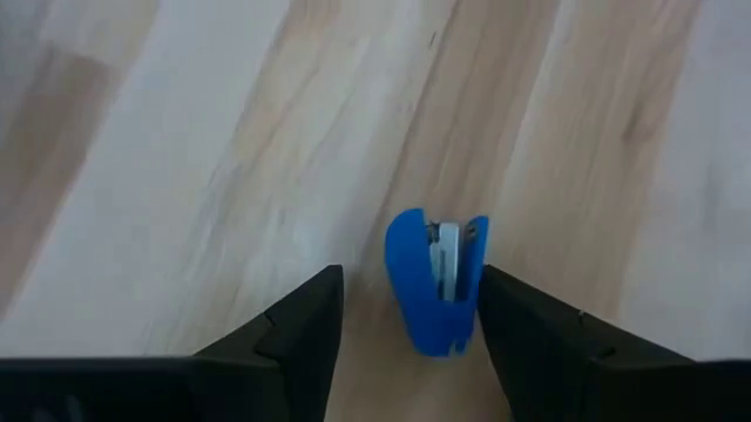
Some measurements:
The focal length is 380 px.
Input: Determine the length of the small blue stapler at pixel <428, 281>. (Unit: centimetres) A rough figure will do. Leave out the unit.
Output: 3
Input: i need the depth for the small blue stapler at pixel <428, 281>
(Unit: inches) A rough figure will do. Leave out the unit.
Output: 4
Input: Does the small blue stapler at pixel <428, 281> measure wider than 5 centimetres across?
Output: no
